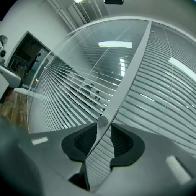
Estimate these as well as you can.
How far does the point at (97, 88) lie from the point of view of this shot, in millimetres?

around 246 mm

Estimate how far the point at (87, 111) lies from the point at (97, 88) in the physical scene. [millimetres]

around 106 mm

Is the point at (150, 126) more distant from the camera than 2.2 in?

yes

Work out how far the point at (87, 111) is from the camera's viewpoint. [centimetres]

around 23.4 cm

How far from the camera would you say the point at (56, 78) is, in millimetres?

around 428 mm

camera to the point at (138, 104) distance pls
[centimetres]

around 16.6 cm

